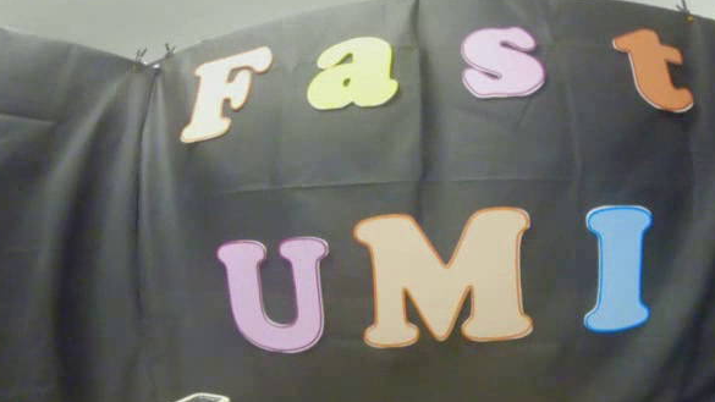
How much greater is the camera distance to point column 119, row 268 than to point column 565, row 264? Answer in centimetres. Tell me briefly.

Something like 19.3 cm.

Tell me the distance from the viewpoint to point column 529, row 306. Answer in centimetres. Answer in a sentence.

It's roughly 73.6 cm from the lens.

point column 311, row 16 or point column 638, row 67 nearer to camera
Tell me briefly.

Point column 638, row 67, it seems.

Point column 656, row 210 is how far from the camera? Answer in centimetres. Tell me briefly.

About 70.3 cm.

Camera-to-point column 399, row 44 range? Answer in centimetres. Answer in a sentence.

It's roughly 94.4 cm from the lens.

